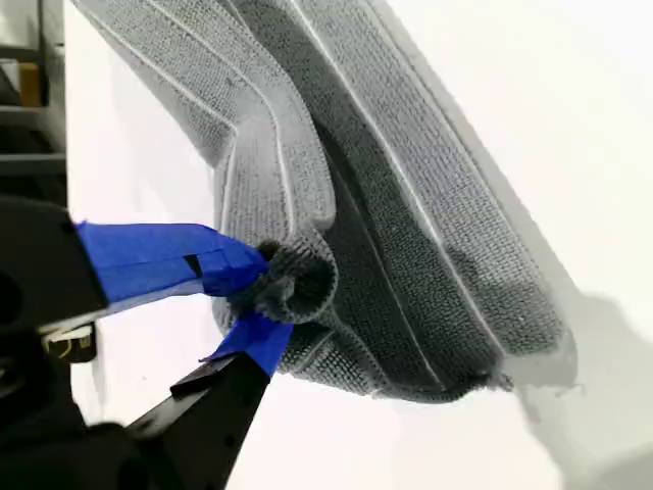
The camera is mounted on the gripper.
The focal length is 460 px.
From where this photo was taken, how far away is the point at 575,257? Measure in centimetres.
13.8 cm, roughly.
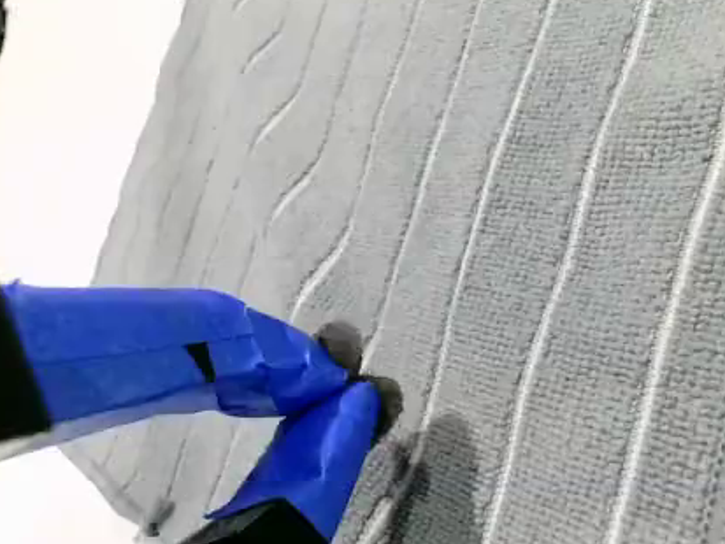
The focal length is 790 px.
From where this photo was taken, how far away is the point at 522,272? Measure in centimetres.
12.3 cm, roughly.
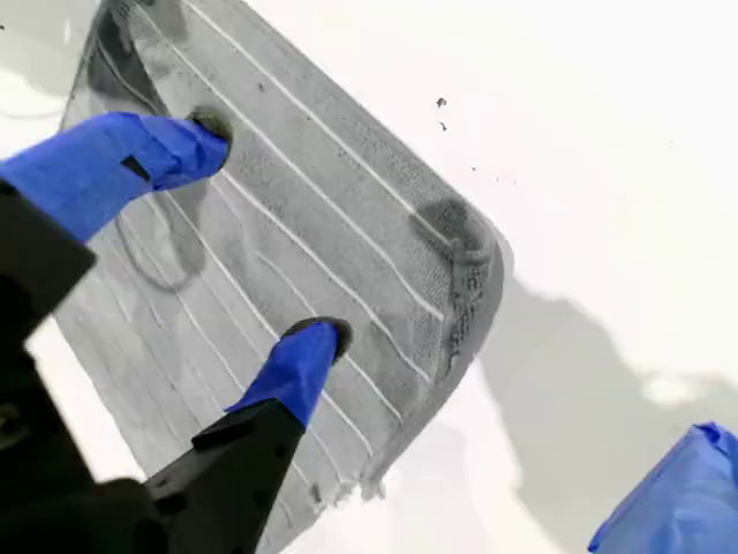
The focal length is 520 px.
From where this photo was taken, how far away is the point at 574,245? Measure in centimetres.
16.0 cm, roughly.
